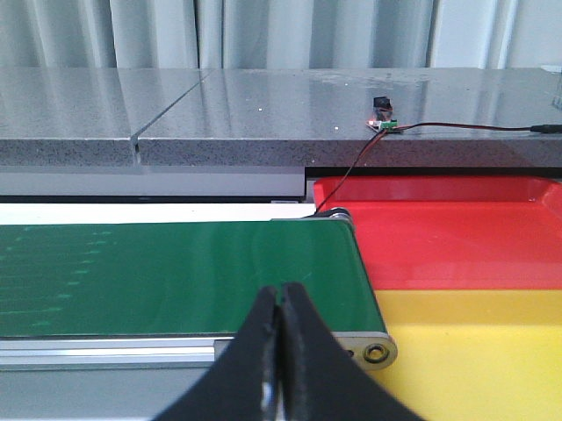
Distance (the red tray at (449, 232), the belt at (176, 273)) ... 339 millimetres
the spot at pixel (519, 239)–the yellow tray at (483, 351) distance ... 214 millimetres
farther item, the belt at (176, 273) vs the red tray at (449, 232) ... the red tray
